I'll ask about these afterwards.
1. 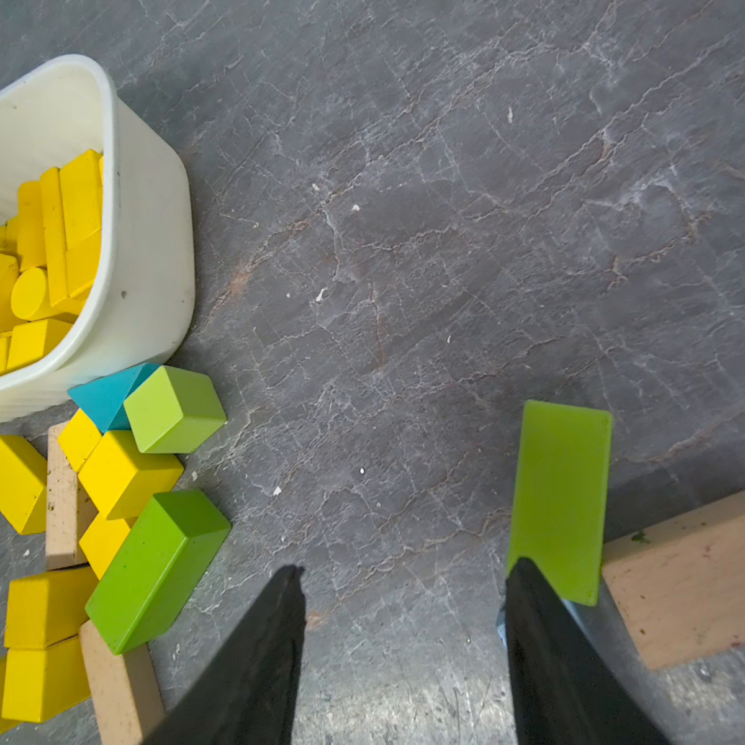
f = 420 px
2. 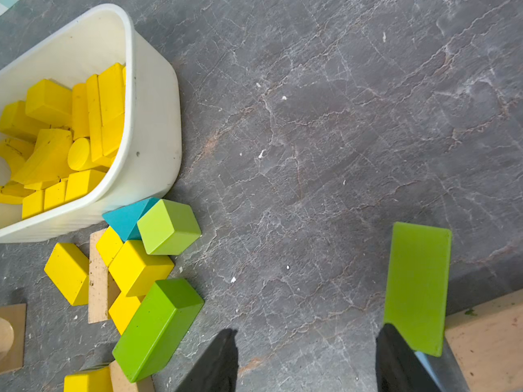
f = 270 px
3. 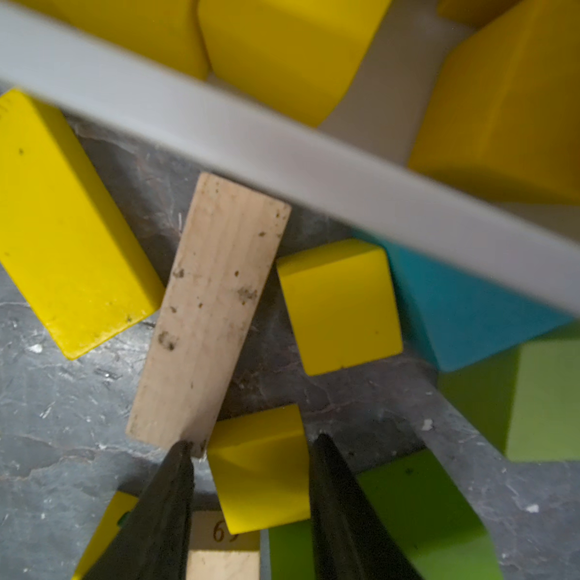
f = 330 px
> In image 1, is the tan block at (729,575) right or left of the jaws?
Right
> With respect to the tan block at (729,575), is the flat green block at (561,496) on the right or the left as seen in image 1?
Left
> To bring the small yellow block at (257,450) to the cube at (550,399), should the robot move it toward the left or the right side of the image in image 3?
Right
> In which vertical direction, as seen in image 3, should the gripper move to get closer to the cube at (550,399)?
Up
